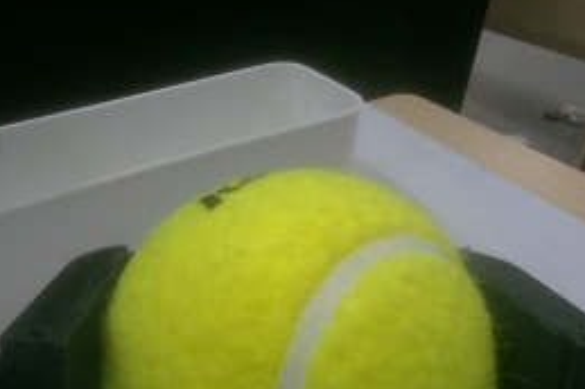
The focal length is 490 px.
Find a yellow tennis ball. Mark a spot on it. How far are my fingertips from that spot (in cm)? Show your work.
Where the fingertips would meet: pixel (279, 272), depth ≈ 11.2 cm
Yellow tennis ball: pixel (299, 378), depth ≈ 5.9 cm
Ahead = object depth - fingertip depth = 5.9 - 11.2 = -5.3 cm
Right of the fingertips ≈ -0.2 cm
Down from the fingertips ≈ 1.0 cm
Straight-line distance = √(ahead² + right² + down²) = √((-5.3)² + (-0.2)² + 1.0²) = 5.4 cm
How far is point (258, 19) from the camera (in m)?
1.041
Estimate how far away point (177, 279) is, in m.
0.067
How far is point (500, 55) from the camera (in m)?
2.487
